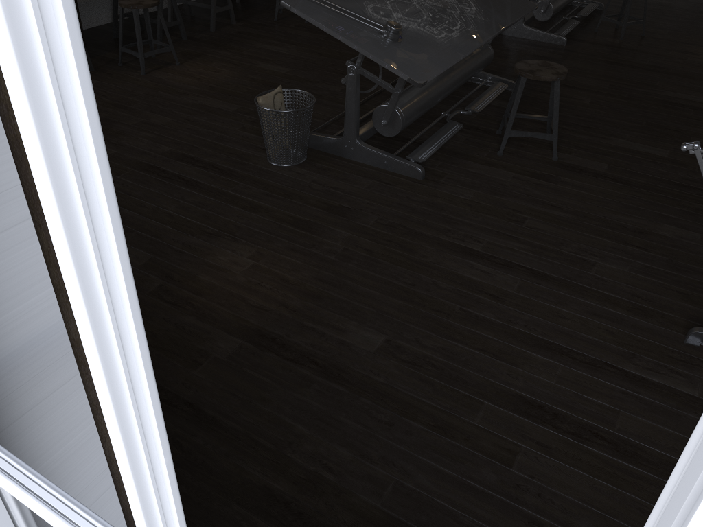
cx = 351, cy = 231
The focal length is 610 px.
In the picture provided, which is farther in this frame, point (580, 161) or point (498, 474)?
point (580, 161)

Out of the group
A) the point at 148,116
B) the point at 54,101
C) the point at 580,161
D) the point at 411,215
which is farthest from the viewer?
the point at 148,116

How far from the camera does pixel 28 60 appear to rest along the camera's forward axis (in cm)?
23

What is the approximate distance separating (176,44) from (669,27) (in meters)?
5.16

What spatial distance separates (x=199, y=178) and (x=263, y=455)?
75.3 inches

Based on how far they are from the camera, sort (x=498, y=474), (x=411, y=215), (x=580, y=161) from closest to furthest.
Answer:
(x=498, y=474) < (x=411, y=215) < (x=580, y=161)

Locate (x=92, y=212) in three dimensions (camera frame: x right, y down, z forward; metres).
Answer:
(-0.12, -0.01, 0.28)

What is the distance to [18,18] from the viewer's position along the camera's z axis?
0.23m

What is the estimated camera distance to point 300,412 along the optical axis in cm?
210

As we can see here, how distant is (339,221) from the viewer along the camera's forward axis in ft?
10.2

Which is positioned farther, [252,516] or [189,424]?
[189,424]

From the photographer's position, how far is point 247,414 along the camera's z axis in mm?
2082

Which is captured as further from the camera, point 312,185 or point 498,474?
point 312,185

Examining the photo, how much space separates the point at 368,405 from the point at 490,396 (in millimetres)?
443

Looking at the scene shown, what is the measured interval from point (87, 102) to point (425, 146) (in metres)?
3.54

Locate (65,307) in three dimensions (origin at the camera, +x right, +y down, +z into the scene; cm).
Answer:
(-38, 10, 82)

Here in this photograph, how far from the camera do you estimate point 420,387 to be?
2204mm

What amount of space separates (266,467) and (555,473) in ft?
2.99

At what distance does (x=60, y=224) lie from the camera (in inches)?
10.7

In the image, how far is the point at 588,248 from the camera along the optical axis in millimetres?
2979

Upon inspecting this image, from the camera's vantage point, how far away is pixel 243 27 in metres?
6.09

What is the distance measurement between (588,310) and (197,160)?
7.66 feet

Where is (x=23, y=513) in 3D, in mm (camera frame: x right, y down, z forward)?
(-379, 326, 702)
